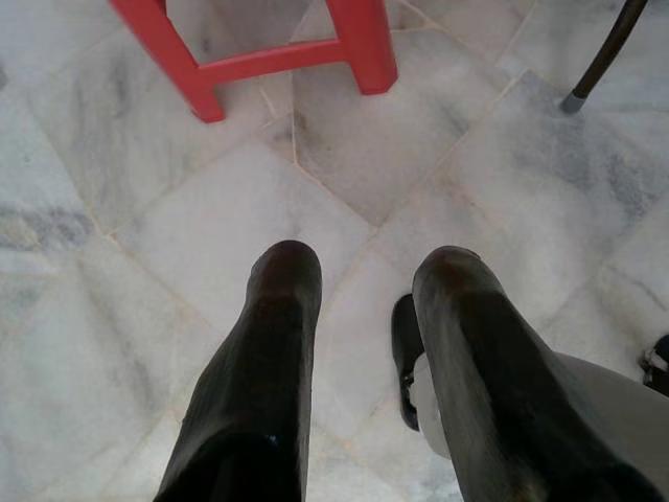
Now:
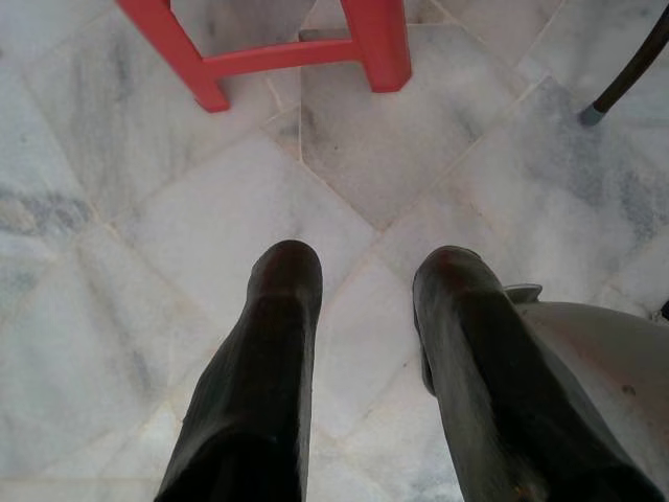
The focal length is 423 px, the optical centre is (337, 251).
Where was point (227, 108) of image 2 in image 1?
[223, 117]
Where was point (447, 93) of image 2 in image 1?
[433, 91]
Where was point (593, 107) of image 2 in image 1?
[572, 95]
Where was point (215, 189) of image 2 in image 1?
[213, 195]
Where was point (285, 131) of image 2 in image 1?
[280, 136]
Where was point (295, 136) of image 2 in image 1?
[289, 140]
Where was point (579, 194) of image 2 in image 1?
[568, 178]
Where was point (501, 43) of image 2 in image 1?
[480, 43]
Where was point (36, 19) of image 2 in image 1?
[40, 47]
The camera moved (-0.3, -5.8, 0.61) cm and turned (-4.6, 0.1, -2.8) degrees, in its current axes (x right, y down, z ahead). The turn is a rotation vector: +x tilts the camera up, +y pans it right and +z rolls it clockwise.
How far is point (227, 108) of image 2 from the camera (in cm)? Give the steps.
Same point in image 1: (223, 117)
Lens distortion: small
Without the rotation = (223, 117) rotated by (4.6, -0.1, 2.8) degrees = (227, 73)
Disparity in y = 73 - 108 = -35 px
Pixels from centre = 73 - 251 = -178 px
Depth = (focal length · move down - pixels from centre · move ahead) / disparity = (423 · (-5.8) - (-178) · 0.61) / (-35) = (-2453.4 - (-108.58)) / (-35) = -2344.82 / (-35) = 67.0 cm
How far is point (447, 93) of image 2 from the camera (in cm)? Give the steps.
Same point in image 1: (433, 91)
Lens distortion: small
Without the rotation = (433, 91) rotated by (4.6, -0.1, 2.8) degrees = (444, 56)
Disparity in y = 56 - 93 = -37 px
Pixels from centre = 56 - 251 = -195 px
Depth = (focal length · move down - pixels from centre · move ahead) / disparity = (423 · (-5.8) - (-195) · 0.61) / (-37) = (-2453.4 - (-118.95)) / (-37) = -2334.45 / (-37) = 63.1 cm
